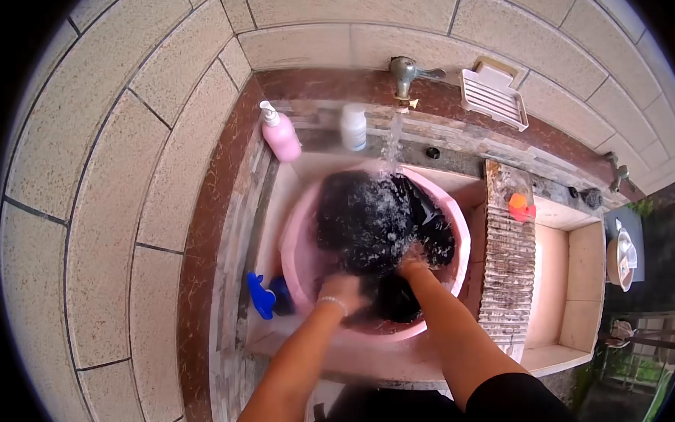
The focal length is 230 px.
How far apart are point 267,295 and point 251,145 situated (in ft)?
1.044

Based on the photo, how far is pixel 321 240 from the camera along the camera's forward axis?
492 mm

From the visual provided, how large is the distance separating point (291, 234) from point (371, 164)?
0.252 m

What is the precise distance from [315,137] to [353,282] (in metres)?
0.379

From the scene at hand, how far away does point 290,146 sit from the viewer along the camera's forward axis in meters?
0.505

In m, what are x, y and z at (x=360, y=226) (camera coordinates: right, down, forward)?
(0.047, 0.032, 0.490)

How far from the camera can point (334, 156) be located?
0.598 meters

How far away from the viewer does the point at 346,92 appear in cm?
43.0

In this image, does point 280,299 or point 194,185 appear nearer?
point 194,185

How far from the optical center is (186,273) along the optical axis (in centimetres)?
30.2

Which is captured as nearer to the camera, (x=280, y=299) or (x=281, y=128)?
(x=281, y=128)

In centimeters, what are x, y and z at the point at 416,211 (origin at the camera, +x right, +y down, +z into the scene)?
(17.8, -0.1, 50.8)

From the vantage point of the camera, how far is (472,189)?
1.945 ft

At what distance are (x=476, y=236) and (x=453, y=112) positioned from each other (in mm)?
440

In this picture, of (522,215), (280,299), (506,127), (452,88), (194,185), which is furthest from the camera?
(280,299)

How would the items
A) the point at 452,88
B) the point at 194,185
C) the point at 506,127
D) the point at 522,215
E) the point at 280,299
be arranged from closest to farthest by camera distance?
the point at 194,185
the point at 452,88
the point at 506,127
the point at 522,215
the point at 280,299

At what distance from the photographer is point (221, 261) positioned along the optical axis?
0.409 metres

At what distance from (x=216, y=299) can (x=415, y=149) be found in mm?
561

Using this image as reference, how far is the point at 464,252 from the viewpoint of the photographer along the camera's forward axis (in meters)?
0.462

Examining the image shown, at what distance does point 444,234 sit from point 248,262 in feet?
1.497

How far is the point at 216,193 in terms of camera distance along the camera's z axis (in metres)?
0.374

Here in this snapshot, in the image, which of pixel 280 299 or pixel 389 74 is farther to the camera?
pixel 280 299

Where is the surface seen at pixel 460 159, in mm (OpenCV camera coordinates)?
(312, -137, 528)
